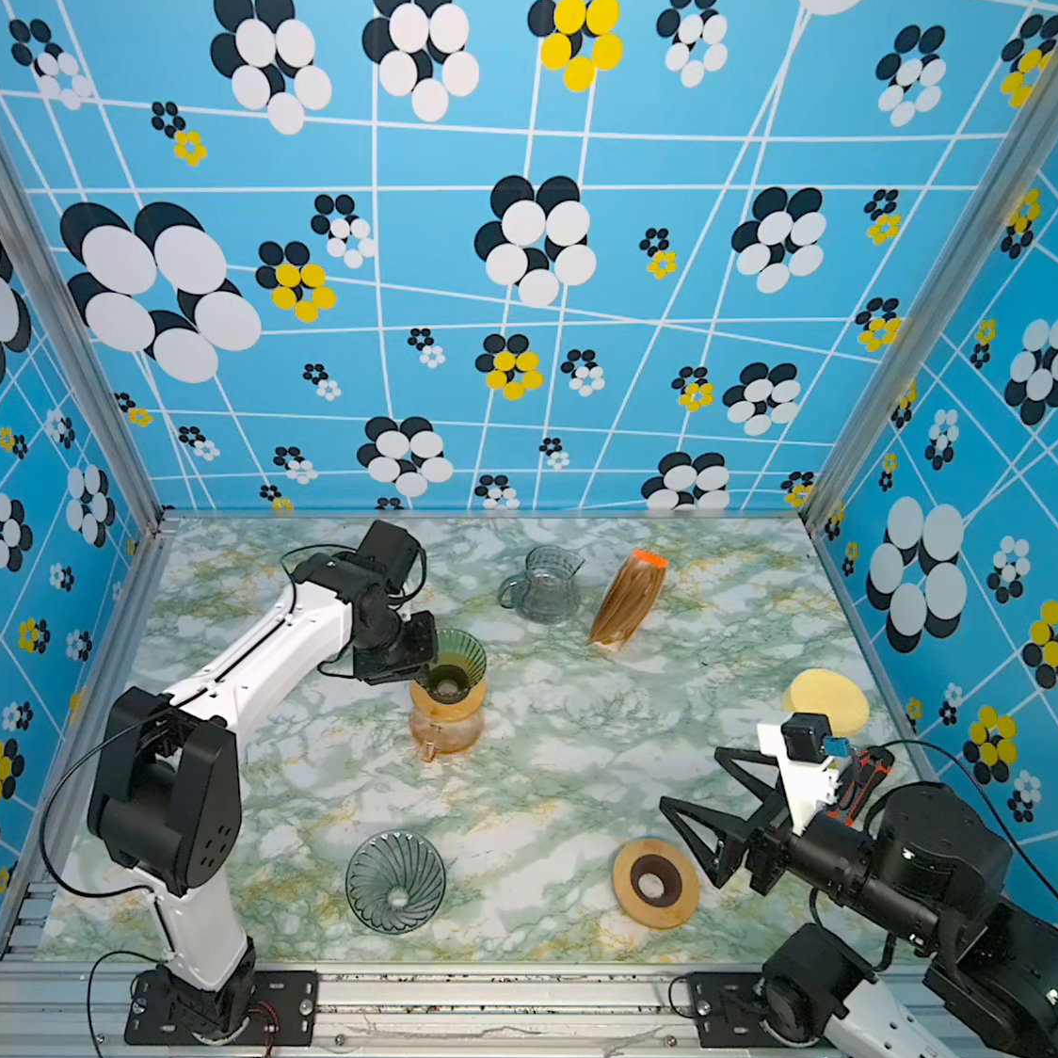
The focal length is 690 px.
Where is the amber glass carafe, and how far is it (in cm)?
(433, 737), 96.1 cm
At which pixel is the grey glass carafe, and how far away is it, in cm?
(547, 590), 103.5 cm
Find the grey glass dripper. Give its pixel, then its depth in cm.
(394, 881), 82.1 cm
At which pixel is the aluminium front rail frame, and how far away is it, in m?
(392, 1035), 0.739 m
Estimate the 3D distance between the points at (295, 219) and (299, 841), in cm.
79.3
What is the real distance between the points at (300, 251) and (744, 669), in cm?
85.8
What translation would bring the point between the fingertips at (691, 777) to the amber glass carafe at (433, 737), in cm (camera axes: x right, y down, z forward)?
-24.4, 3.6, 31.2
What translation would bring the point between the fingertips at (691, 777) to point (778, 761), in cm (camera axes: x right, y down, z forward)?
3.5, -4.0, -9.6
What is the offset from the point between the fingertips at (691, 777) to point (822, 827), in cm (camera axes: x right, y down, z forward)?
7.1, 1.4, -9.3
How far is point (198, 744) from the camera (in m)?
0.47
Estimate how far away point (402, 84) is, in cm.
77.6
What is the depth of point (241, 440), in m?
1.15
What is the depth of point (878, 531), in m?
1.09
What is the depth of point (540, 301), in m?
0.97
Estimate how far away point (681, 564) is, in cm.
115.5
